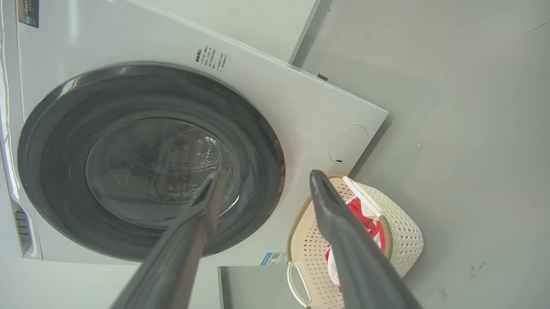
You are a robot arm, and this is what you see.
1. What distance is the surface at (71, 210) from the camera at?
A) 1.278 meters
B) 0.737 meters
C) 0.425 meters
C) 0.425 meters
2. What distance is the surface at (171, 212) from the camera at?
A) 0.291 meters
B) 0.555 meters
B) 0.555 meters
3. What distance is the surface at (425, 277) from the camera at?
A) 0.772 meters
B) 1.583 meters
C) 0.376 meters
C) 0.376 meters
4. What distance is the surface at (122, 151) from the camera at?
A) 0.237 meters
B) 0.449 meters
B) 0.449 meters
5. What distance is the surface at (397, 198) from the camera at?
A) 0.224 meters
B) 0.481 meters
B) 0.481 meters
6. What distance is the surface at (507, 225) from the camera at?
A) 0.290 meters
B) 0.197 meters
A) 0.290 meters
